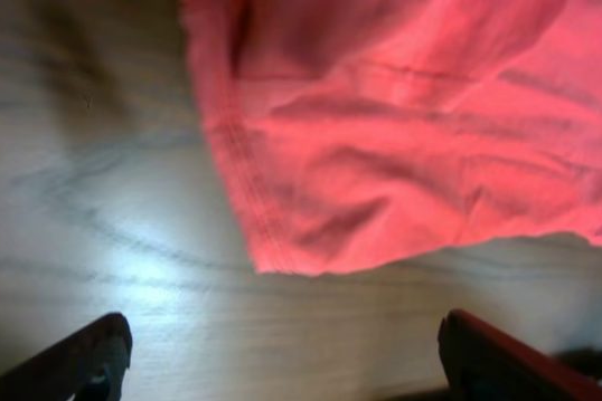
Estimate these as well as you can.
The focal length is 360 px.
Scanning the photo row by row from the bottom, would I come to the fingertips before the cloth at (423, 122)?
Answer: yes
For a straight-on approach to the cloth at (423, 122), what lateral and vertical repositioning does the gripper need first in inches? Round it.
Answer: right 3 in, then up 1 in
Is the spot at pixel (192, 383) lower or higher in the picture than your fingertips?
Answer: lower
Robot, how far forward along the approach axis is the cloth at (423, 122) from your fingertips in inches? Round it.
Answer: 5 in
